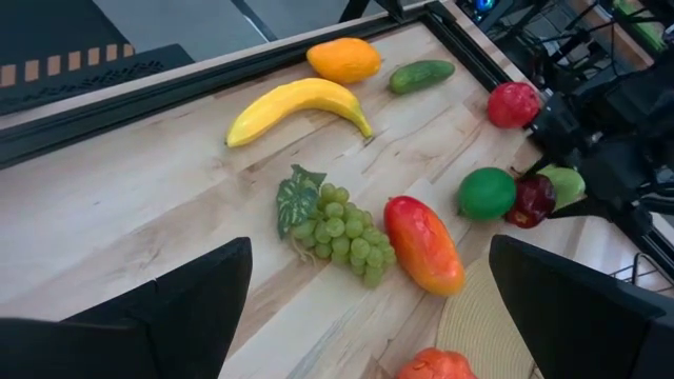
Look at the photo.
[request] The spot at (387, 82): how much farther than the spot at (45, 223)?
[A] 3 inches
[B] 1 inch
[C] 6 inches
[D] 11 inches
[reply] D
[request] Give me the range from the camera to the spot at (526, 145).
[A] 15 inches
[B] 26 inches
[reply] B
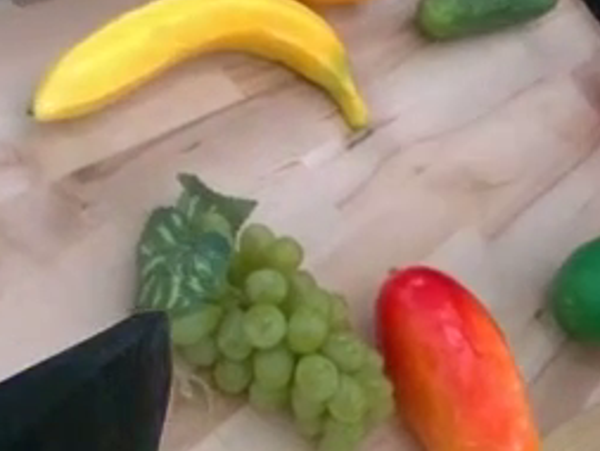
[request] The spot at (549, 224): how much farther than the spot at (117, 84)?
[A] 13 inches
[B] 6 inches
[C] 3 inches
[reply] B
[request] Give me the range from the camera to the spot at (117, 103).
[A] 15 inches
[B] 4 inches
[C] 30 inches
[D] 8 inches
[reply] A
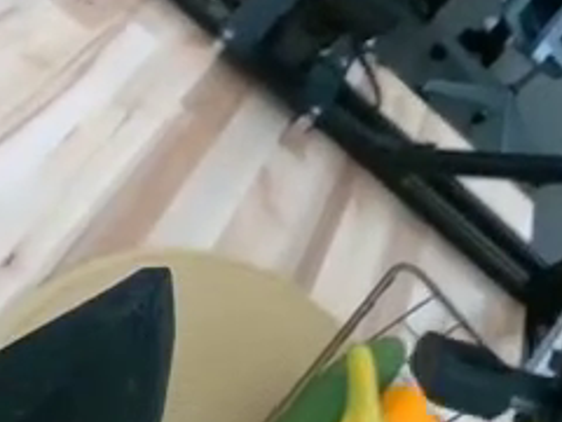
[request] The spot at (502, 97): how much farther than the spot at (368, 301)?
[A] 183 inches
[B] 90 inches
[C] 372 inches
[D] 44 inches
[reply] B
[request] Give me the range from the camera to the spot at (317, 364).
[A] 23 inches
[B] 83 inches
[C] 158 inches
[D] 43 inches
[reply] A
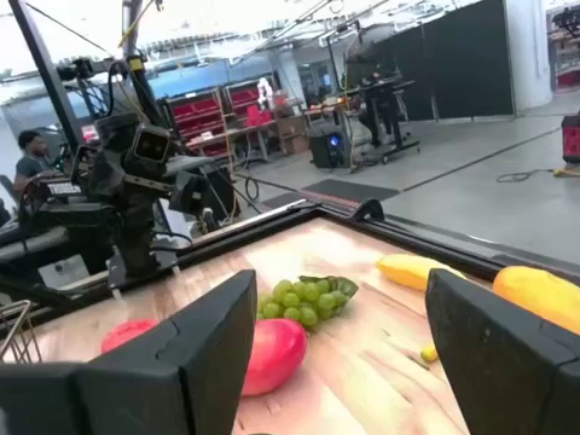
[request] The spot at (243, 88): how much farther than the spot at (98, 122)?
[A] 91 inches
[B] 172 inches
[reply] B
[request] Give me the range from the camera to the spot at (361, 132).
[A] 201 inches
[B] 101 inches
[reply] A
